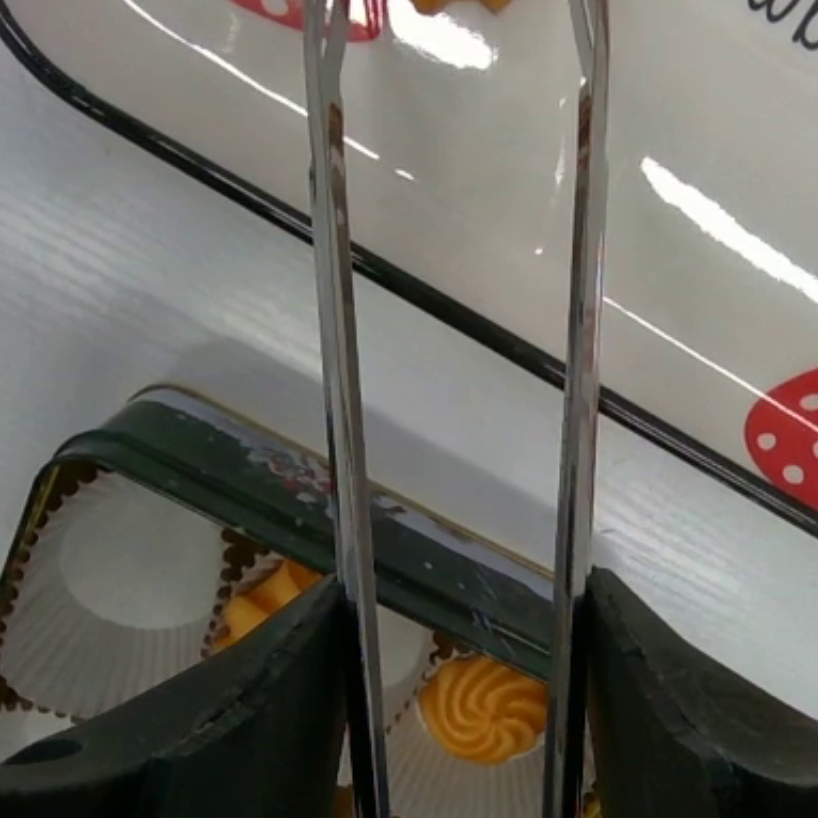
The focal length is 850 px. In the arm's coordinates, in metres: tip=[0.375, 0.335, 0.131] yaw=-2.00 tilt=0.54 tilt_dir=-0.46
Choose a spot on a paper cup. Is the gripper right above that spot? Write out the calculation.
Paper cup: pixel (131, 605)
Going straight down, the gripper lands at: (474, 436)
Error right in the picture ≈ -0.106 m
Error up in the picture ≈ -0.051 m
Picture right, in the arm's axes = (cos(yaw), sin(yaw)) = (cos(-2.00), sin(-2.00)) = (-0.416, -0.909)
Picture up, in the arm's axes = (-sin(yaw), cos(yaw)) = (0.909, -0.416)
Move = error right · picture right + error up · picture up = -0.106 · (-0.416, -0.909) + (-0.051) · (0.909, -0.416) = (-0.002, 0.118) m
Goal = tip + move = (0.375, 0.335) + (-0.002, 0.118) = (0.373, 0.453) m
Length of the move = √((-0.002)² + 0.118²) = 0.118 m
Lined up (within 0.02 m)? 0.118 ≥ 0.02, so no
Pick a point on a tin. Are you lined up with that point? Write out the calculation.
Tin: pixel (270, 483)
Going straight down, the gripper lands at: (474, 436)
Error right in the picture ≈ -0.052 m
Error up in the picture ≈ -0.003 m
Picture right, in the arm's axes = (cos(yaw), sin(yaw)) = (cos(-2.00), sin(-2.00)) = (-0.416, -0.909)
Picture up, in the arm's axes = (-sin(yaw), cos(yaw)) = (0.909, -0.416)
Move = error right · picture right + error up · picture up = -0.052 · (-0.416, -0.909) + (-0.003) · (0.909, -0.416) = (0.019, 0.049) m
Goal = tip + move = (0.375, 0.335) + (0.019, 0.049) = (0.394, 0.384) m
Length of the move = √(0.019² + 0.049²) = 0.053 m
Lined up (within 0.02 m)? 0.053 ≥ 0.02, so no
